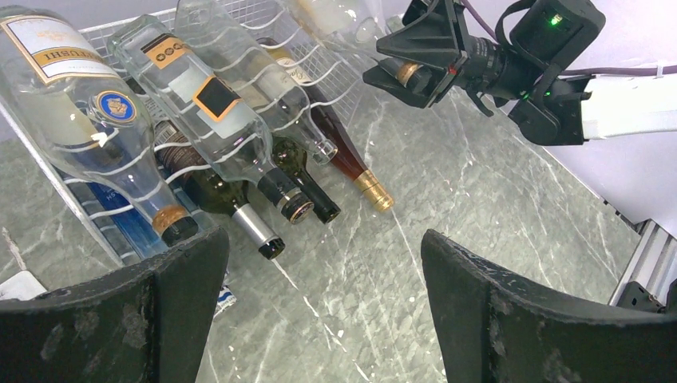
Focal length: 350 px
Sweeping your eyes across from the left edge, would the bottle at pixel (76, 108) be seen before or after the midpoint?
before
In a vertically flipped version of this photo, is the black cap at pixel (184, 227) on the left or right?
left
If a laser pointer held at the bottle at pixel (76, 108) put its dot on the black cap at pixel (184, 227), in which direction across the image was it shining, left or right?
right
